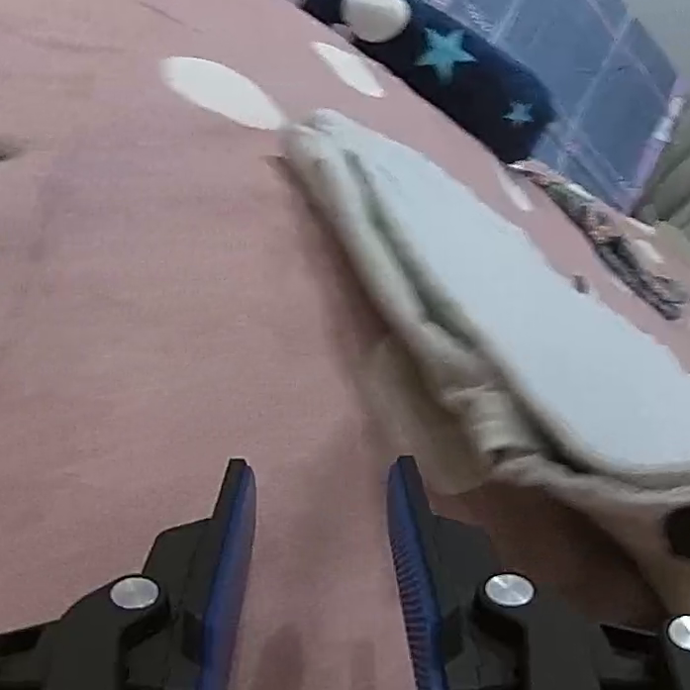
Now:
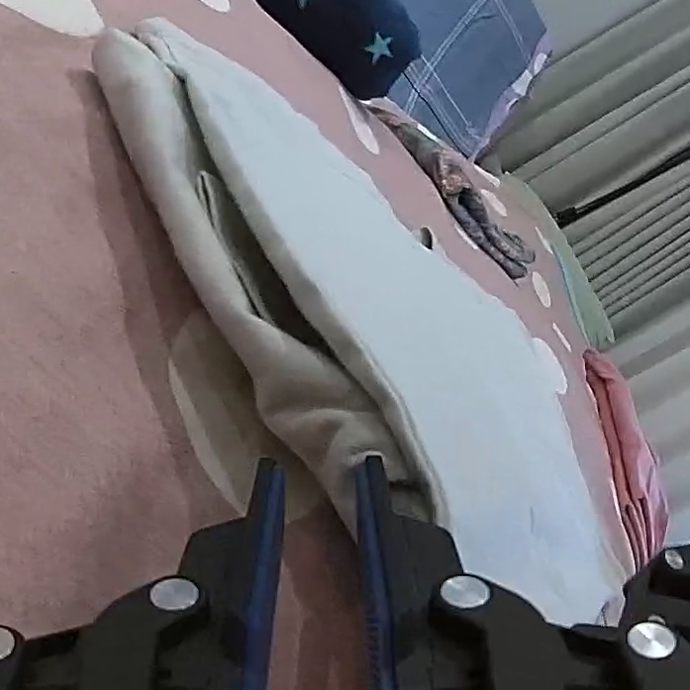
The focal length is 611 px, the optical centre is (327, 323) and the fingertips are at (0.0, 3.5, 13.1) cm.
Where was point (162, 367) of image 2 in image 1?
[362, 372]
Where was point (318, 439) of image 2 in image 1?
[468, 415]
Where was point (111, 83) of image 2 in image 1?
[299, 164]
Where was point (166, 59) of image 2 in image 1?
[339, 142]
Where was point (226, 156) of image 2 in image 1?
[389, 214]
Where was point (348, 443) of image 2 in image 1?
[485, 418]
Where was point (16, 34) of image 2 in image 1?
[217, 128]
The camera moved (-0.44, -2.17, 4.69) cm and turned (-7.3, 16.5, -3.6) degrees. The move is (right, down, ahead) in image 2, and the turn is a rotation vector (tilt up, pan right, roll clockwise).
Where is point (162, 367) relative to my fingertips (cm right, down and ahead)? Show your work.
Same point in image 1: (362, 372)
Lens distortion: small
Corrected for the turn = (362, 372) rotated by (7.3, -16.5, 3.6) degrees = (183, 290)
Disparity in y = 290 − 367 = -77 px
Pixels from centre = 290 − 323 = -33 px
Depth = (focal length × move down − pixels from centre × move ahead) / disparity = (611 × (-2.17) − (-33) × 4.69) / (-77) = (-1325.87 − (-154.77)) / (-77) = -1171.1 / (-77) = 15.2 cm
Right of the camera = (x − centre x) × depth / focal length = (162 − 327) × 15.2 / 611 = -4.1 cm
Down from the camera = (y − centre y) × depth / focal length = (367 − 323) × 15.2 / 611 = 1.1 cm
From the fingertips = (right, down, depth) − fingertips = (-4.1, 1.1, 15.2) − (0.0, 3.5, 13.1) = (-4.1, -2.4, 2.1) cm
Between the fingers? no
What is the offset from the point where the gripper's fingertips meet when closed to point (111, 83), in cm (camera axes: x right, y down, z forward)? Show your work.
Same point in image 1: (299, 164)
Lens distortion: too large to triangulate
Depth by eye ≈ 18.0 cm
Right of the camera ≈ -7.1 cm
Down from the camera ≈ -7.8 cm
From the fingertips = (right, down, depth) − fingertips = (-7.1, -7.8, 18.0) − (0.0, 3.5, 13.1) = (-7.1, -11.3, 4.9) cm
Between the fingers? no
